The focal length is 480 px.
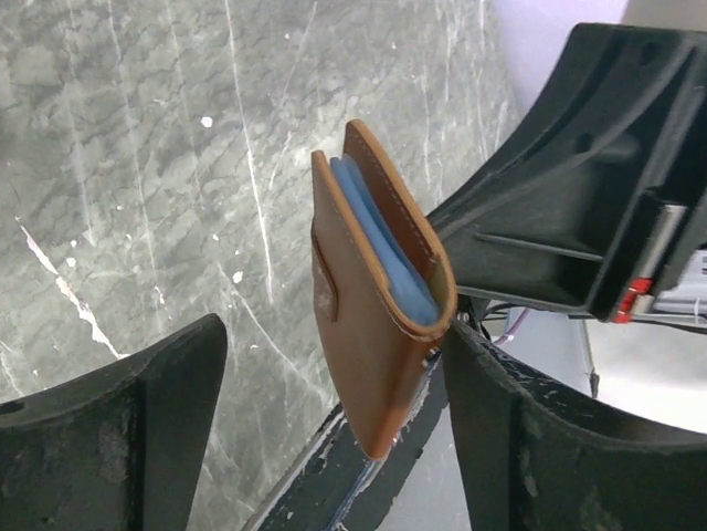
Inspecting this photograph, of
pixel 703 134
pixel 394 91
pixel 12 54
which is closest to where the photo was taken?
pixel 703 134

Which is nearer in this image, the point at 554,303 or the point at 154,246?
the point at 554,303

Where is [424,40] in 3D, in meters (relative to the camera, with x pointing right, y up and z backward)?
(0.070, 0.222, -0.471)

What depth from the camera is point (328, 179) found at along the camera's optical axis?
14.1 cm

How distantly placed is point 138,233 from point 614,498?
247 mm

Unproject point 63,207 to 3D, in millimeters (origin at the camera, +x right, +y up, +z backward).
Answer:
(-137, 27, -223)

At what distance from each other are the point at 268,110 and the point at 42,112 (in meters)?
0.138

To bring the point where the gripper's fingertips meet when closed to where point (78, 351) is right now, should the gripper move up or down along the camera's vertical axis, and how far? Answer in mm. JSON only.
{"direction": "down", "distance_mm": 23}

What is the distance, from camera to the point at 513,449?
85 millimetres

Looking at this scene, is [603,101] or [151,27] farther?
[151,27]

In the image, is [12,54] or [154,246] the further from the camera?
[154,246]

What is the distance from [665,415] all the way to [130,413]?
1.229 metres

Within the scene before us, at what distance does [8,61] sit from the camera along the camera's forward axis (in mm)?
207

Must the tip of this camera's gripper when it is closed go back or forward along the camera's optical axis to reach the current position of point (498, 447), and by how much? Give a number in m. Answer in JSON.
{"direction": "back", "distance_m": 0.056}

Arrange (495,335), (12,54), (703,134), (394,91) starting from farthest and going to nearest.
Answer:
(495,335), (394,91), (12,54), (703,134)

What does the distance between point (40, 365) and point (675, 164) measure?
0.273m

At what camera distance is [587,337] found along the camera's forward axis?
36.81 inches

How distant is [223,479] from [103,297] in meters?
0.135

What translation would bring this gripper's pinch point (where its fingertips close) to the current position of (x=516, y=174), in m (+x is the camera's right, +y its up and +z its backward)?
(0.064, 0.051, -0.020)

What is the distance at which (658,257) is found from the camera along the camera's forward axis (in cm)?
17.0

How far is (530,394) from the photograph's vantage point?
0.086m

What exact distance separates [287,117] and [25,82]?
158 mm

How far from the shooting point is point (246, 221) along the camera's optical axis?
304mm

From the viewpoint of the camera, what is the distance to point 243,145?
0.303 m

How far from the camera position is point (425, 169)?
47.1cm

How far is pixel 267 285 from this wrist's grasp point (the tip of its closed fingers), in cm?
17.6

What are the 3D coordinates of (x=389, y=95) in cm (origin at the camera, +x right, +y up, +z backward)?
(3.2, 15.1, -42.4)
